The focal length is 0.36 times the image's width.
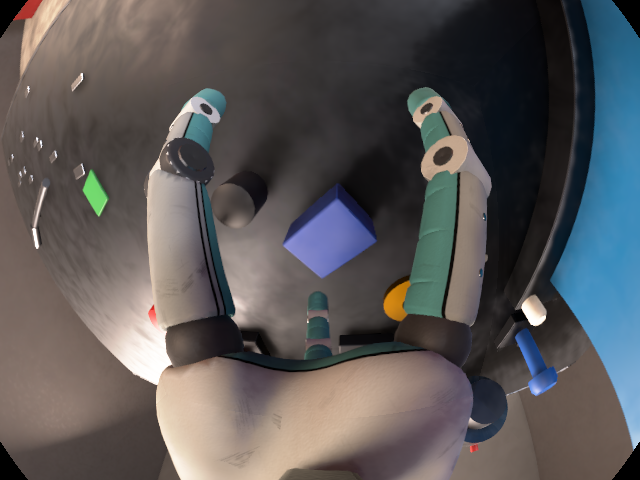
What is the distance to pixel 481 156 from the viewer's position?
0.146 metres

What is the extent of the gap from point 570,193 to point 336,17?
0.242m

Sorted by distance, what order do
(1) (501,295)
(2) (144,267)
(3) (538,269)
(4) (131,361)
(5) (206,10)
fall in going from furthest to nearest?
(4) (131,361) → (2) (144,267) → (1) (501,295) → (3) (538,269) → (5) (206,10)

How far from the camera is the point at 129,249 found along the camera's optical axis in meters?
0.237

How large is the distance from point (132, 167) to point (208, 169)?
20.8 centimetres

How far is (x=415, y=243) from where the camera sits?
0.195 m

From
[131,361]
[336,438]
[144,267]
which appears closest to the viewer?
[336,438]

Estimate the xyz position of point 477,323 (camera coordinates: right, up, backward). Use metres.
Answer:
(0.222, -0.118, -0.253)

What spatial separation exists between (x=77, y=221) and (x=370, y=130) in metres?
0.452

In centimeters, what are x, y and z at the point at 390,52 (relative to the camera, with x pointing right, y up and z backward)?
(4.9, 13.1, -11.6)

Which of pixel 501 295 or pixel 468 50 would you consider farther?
pixel 501 295

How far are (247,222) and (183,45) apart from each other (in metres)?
0.165

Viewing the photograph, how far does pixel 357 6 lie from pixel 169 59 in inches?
6.15

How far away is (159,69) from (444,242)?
23.9 cm

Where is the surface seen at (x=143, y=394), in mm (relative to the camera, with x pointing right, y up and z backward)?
(-3024, -2647, -2416)

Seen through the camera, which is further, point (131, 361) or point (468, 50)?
point (131, 361)

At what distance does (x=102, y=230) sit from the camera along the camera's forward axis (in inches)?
8.91

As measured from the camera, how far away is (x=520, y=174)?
146 mm

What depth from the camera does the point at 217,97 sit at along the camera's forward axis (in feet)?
0.270

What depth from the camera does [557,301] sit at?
22.6cm

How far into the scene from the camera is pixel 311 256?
0.559 feet

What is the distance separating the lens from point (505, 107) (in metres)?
0.119
